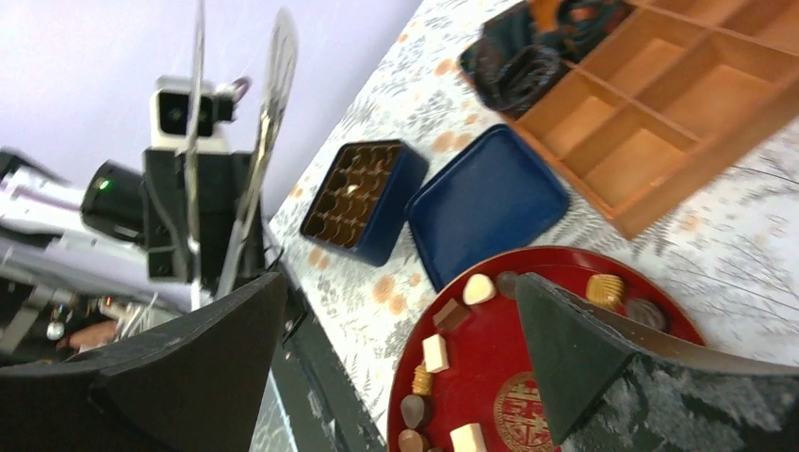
Is the chocolate seen at 453,313 within a radius of 20 inches around the gripper fingertips? Yes or no? -> yes
How much approach distance remains between the fingertips and the round red plate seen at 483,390? Use a full sentence. -> The remaining forward travel before the fingers are even with the round red plate is 2.1 inches.
How far should the hand move laterally to line up with the round red plate? Use a full sentence. -> I need to move sideways to line up with the round red plate, and the move is 3.1 inches to the right.
